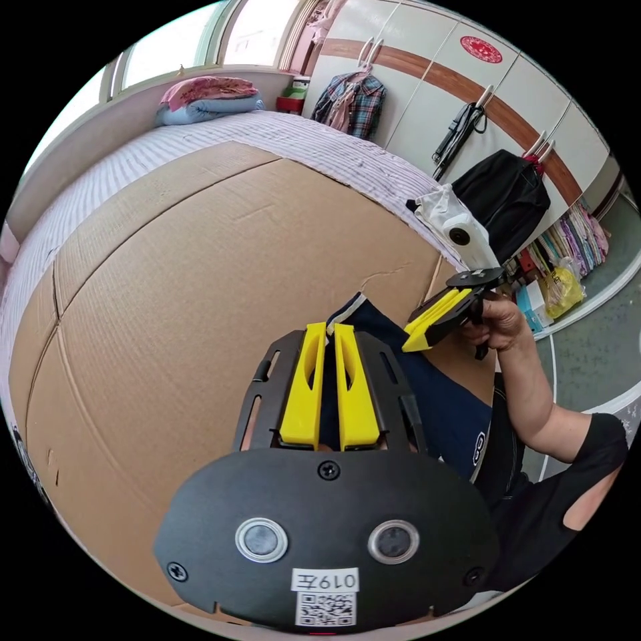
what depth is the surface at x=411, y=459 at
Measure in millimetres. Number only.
47
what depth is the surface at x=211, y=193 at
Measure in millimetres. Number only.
316
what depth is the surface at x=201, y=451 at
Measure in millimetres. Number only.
162
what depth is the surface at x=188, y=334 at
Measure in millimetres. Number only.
209
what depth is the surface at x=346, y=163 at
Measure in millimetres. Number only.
572
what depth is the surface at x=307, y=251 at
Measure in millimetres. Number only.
306
